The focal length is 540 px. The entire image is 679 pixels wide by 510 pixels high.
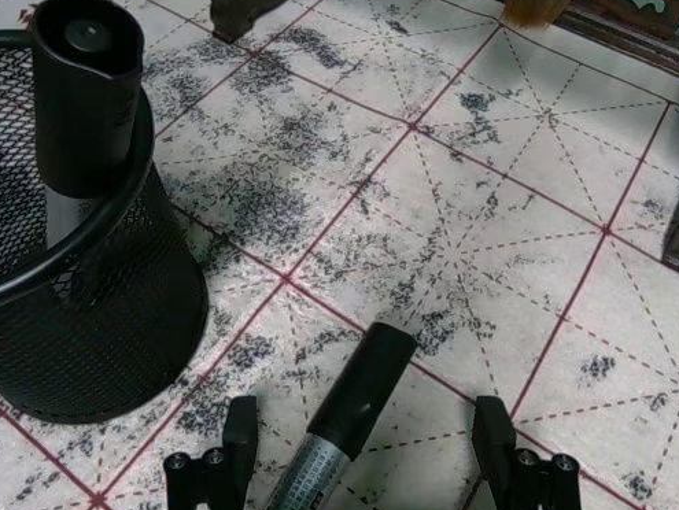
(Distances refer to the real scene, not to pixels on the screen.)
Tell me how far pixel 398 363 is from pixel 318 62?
0.175m

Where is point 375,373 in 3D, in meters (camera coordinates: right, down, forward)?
(0.012, 0.040, 0.183)

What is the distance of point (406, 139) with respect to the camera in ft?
0.848

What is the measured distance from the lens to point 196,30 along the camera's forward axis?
0.299 meters

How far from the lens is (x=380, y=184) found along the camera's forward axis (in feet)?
0.801

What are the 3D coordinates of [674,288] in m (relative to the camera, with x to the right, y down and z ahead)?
(0.138, 0.014, 0.220)

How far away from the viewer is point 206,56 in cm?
28.8

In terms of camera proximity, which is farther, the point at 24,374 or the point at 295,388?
the point at 295,388

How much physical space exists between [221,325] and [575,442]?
0.135m

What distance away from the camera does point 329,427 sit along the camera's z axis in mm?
176

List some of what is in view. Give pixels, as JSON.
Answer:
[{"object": "water-based marker", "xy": [358, 394]}]

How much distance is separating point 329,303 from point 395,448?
2.35 inches

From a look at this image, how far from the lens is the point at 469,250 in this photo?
0.228 metres

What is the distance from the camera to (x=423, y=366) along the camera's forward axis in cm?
20.2

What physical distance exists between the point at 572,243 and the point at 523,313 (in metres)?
0.042

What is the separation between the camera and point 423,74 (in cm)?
28.2

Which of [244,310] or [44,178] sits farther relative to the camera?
[244,310]

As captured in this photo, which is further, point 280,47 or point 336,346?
point 280,47
